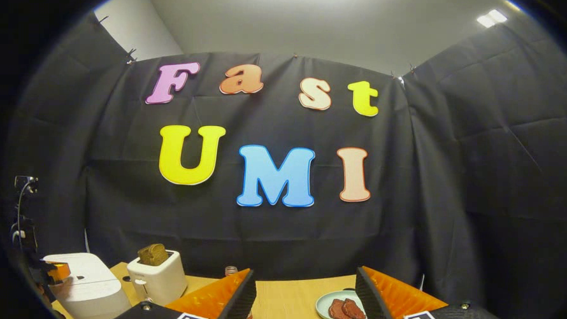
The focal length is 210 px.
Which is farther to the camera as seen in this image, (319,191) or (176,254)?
(319,191)

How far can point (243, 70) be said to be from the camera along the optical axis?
107.2 cm

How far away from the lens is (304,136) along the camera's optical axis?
1.013m

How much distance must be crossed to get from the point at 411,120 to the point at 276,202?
95.5 centimetres

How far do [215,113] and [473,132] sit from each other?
4.062ft

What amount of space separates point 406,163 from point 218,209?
0.983 metres

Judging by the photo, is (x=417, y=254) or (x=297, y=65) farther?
(x=297, y=65)

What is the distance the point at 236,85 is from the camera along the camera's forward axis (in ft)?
3.407

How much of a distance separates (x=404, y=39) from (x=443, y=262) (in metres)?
2.530

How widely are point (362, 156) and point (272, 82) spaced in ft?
2.187

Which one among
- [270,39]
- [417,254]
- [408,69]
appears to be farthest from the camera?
[270,39]

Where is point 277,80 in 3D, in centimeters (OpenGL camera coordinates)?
(-4.4, 50.8, -109.4)

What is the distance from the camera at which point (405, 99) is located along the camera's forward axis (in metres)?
1.132

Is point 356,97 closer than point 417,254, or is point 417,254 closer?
point 417,254

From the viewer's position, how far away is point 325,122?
105.2cm

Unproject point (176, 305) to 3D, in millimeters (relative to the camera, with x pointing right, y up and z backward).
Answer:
(-63, -86, -74)

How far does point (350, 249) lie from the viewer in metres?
0.860

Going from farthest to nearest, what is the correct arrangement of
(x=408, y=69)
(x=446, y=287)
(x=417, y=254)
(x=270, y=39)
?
(x=270, y=39), (x=408, y=69), (x=417, y=254), (x=446, y=287)

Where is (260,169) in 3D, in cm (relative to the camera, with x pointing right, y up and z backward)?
(-10.7, -5.1, -94.3)

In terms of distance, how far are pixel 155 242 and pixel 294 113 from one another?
1.017 meters

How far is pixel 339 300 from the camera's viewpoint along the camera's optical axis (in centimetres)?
50.0

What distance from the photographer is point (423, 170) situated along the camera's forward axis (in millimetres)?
865

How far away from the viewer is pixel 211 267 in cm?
79.6
